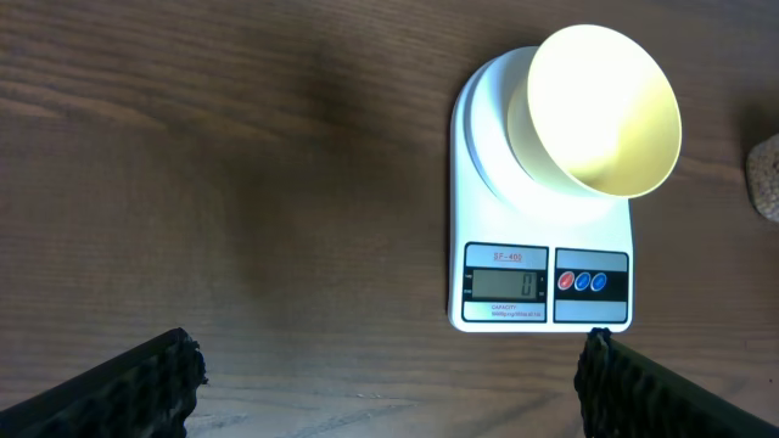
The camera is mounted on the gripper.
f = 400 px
### Should the hand be moved left or right to match up with the white scale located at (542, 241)?
right

### Compute the distance along the gripper's forward axis from the finger tips to the white scale. Use cm. Digits only.
18.4

